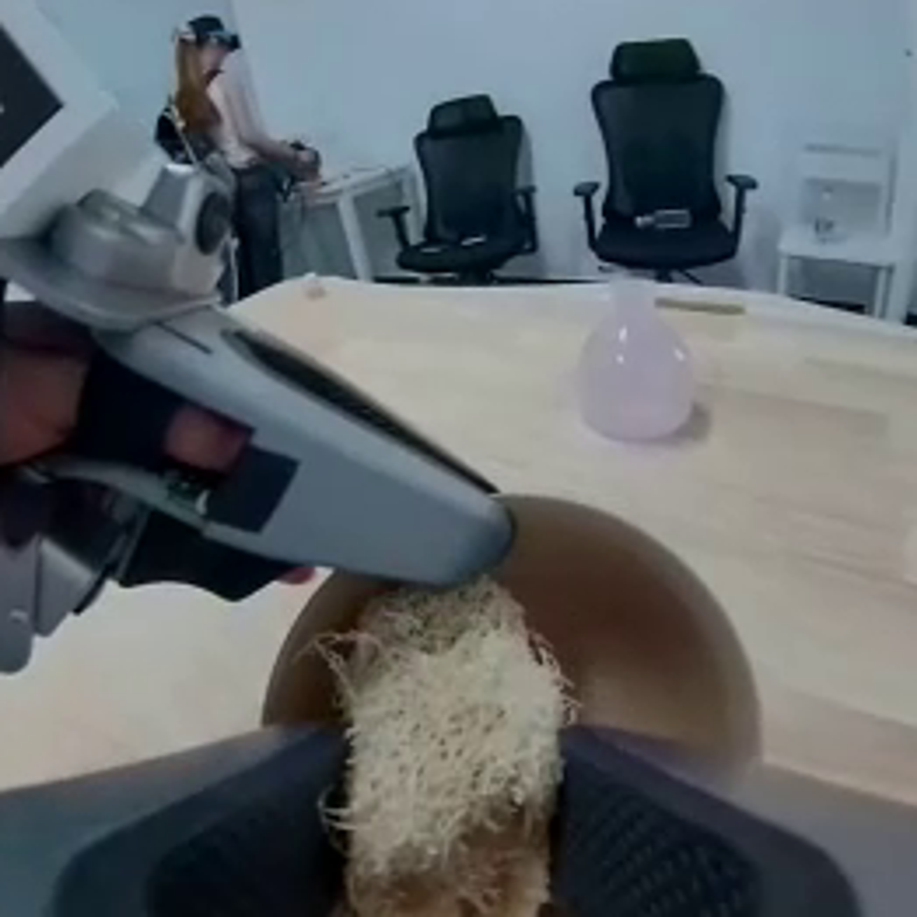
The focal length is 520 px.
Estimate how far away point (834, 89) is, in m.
1.455
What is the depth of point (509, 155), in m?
2.158
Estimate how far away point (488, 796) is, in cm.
8.0
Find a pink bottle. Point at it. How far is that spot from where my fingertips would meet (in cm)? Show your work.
Where the fingertips would meet: at (424, 717), depth: about 10.7 cm
Pink bottle: at (638, 372), depth: about 31.2 cm
Ahead = object depth - fingertip depth = 31.2 - 10.7 = 20.5 cm
Right of the fingertips: about 11.9 cm
Down from the fingertips: about -11.3 cm
Straight-line distance = sqrt(ahead^2 + right^2 + down^2) = sqrt(20.5^2 + 11.9^2 + (-11.3)^2) = 26.3 cm
